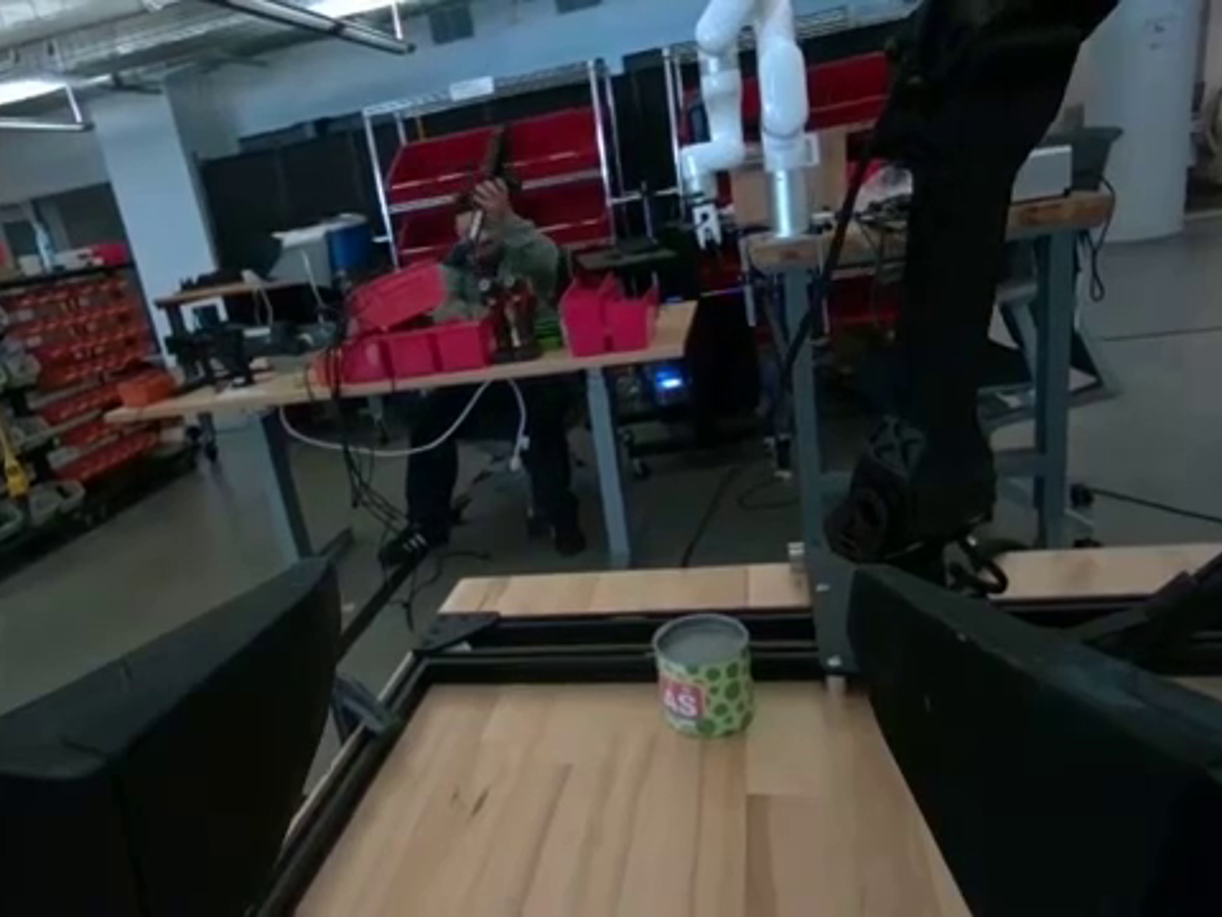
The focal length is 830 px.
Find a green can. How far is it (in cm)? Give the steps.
Position in the image: (703, 676)
Edges: (699, 614), (707, 736)
Apparent span = sqrt((707 - 699)**2 + (736 - 614)**2) = 122 px
Real span ~ 8.1 cm
Distance from the camera = focal length * real span / apparent span = 830 * 8.1 / 122 = 55.1 cm
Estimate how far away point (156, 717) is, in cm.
6.4
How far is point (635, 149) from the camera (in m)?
3.674
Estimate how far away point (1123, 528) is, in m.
2.368
